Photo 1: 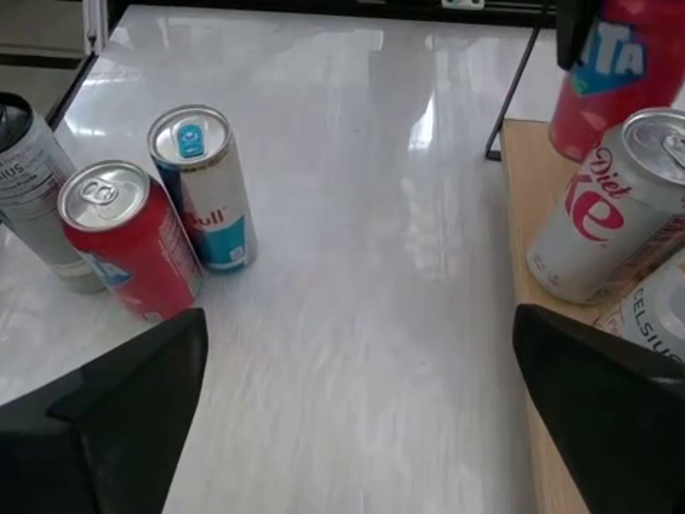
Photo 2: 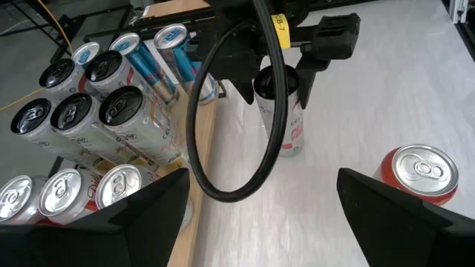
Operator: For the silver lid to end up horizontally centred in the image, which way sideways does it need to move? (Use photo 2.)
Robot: Left
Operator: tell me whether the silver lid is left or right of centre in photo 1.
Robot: Left
